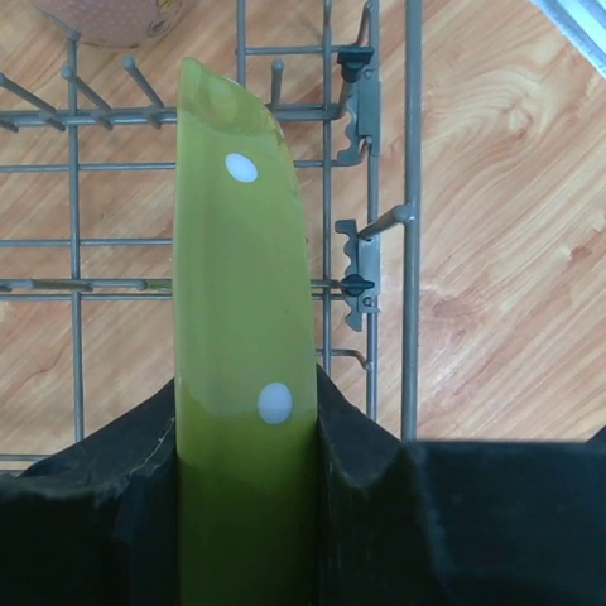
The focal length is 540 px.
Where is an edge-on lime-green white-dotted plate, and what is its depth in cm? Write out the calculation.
Pixel: (243, 291)
Opposite edges: (174, 333), (313, 330)
Span in the image = sqrt((313 - 174)^2 + (333 - 330)^2) = 139 px
Actual span: about 2.4 cm
Distance from the camera = focal length * actual span / span in the image = 540 * 2.4 / 139 = 9.3 cm
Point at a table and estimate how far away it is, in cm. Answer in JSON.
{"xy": [556, 227], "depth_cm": 31.2}
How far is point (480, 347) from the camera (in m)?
0.32
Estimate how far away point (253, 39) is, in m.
0.31
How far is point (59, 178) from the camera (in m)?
0.32
